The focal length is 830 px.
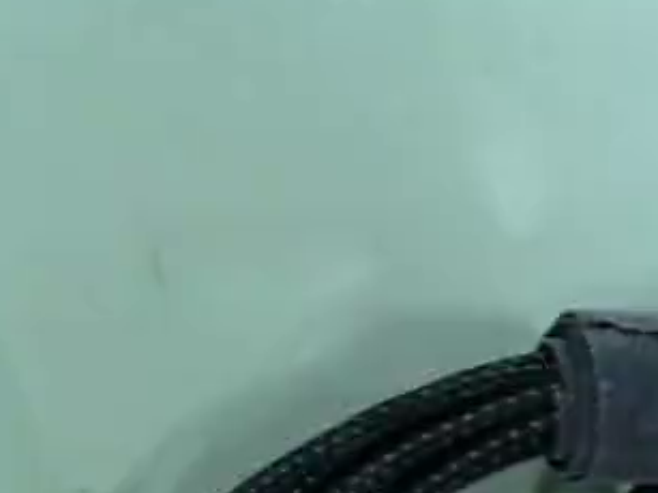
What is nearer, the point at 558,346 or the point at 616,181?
the point at 558,346

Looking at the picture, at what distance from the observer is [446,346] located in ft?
0.580

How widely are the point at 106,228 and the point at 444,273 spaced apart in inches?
2.73

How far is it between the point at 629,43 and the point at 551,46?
0.015 m

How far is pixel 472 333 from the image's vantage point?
17.7 centimetres

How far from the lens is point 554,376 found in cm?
15.4

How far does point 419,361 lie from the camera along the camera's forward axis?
176 mm

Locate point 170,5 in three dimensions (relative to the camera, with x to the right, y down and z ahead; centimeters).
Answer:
(-3.1, -4.6, 16.2)

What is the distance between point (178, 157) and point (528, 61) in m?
0.071

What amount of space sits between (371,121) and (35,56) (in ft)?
0.218

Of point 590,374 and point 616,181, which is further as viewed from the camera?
point 616,181

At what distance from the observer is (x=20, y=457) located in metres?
0.165

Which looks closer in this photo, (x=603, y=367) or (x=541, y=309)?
(x=603, y=367)

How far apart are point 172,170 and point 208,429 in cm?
5.4

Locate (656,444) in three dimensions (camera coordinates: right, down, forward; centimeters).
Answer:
(5.7, 3.5, 15.1)

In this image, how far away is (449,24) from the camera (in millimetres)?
171

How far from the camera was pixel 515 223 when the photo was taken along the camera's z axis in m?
0.176

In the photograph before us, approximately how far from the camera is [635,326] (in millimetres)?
159

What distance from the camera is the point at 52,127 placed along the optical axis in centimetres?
16.1

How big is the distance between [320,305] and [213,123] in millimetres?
42

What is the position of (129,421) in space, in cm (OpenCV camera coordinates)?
(-4.2, 3.6, 16.8)
